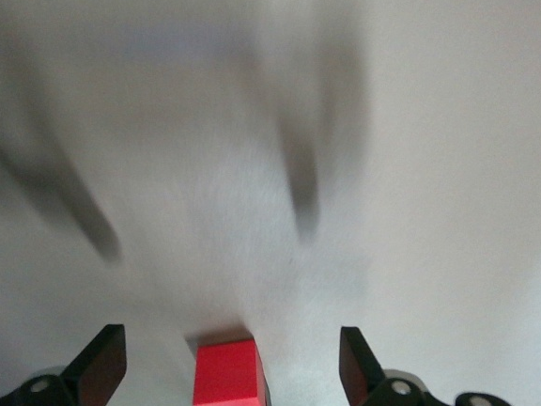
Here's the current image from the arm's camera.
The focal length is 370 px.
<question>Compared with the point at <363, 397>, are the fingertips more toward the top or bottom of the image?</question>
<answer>top</answer>
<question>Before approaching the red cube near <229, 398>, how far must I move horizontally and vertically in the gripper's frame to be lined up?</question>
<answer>left by 4 millimeters / down by 39 millimeters</answer>
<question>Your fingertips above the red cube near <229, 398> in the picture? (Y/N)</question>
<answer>Y</answer>
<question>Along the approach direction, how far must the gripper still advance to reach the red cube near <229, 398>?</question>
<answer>~24 millimeters</answer>
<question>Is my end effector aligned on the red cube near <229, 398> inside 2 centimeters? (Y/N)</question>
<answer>N</answer>
